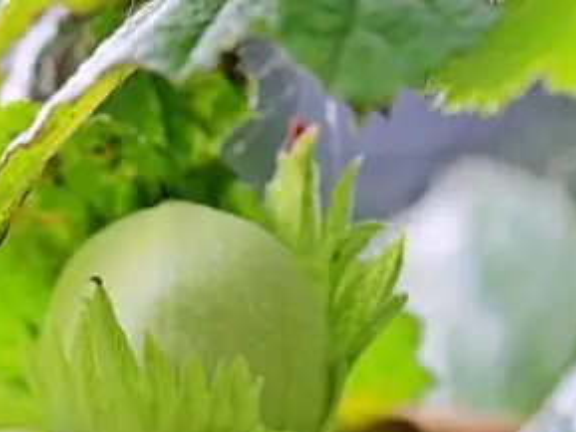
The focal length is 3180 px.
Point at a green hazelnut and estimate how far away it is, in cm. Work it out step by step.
Position in the image: (212, 301)
Edges: (90, 237), (329, 365)
Apparent size = √((329 - 90)² + (365 - 237)²) = 271 px
True size ≈ 1.5 cm
Depth = focal length · true size / apparent size = 3180 · 1.5 / 271 = 17.6 cm
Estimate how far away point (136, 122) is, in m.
0.191
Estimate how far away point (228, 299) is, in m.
0.180
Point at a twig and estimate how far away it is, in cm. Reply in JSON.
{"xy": [495, 431], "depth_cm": 24.8}
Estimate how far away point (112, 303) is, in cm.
18.1
